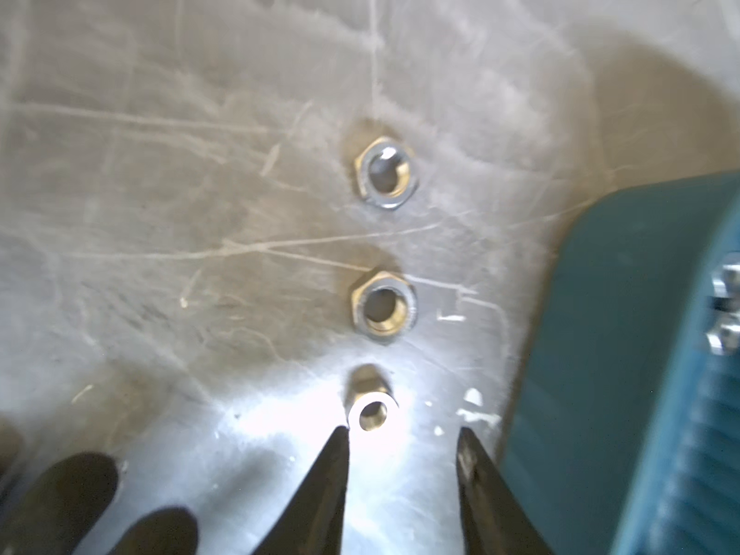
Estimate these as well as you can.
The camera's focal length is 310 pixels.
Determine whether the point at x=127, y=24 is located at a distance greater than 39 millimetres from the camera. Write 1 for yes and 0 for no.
1
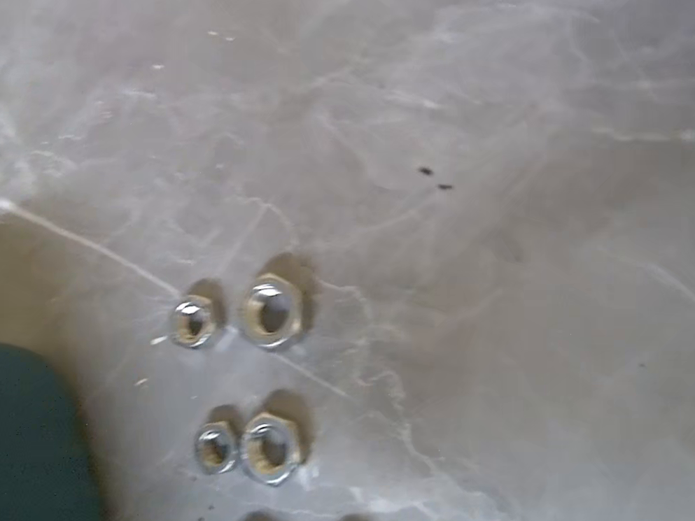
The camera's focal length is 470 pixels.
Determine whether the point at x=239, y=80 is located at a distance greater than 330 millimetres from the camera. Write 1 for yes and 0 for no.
0
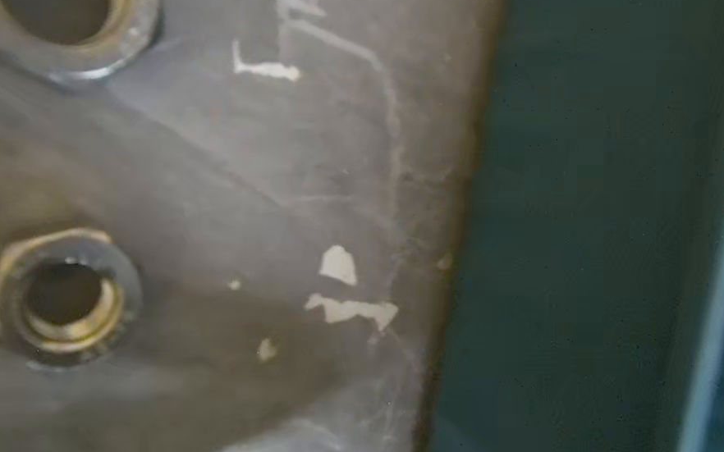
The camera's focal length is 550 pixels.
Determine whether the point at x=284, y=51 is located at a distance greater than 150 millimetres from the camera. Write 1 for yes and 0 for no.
0
